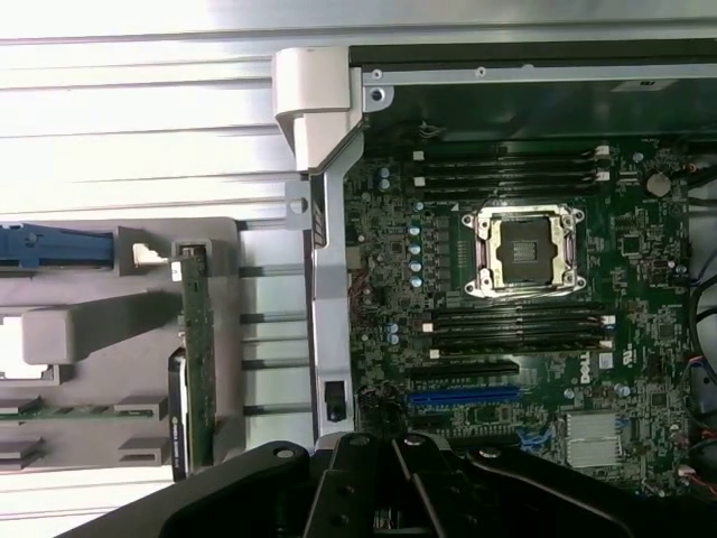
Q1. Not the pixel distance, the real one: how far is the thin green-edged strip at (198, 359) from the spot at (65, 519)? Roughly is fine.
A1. The spot at (65, 519) lies at a distance from the thin green-edged strip at (198, 359) of about 216 millimetres.

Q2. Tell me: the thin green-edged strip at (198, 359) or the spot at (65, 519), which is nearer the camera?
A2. In the comparison between the thin green-edged strip at (198, 359) and the spot at (65, 519), the closer to the camera is the thin green-edged strip at (198, 359).

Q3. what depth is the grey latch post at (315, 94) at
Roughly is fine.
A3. The grey latch post at (315, 94) is at a depth of 206 millimetres.

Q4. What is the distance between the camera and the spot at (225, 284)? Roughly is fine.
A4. In this image, the depth of the spot at (225, 284) is roughly 372 millimetres.

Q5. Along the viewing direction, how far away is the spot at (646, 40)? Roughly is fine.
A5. Measured from the camera, the spot at (646, 40) is 210 millimetres away.

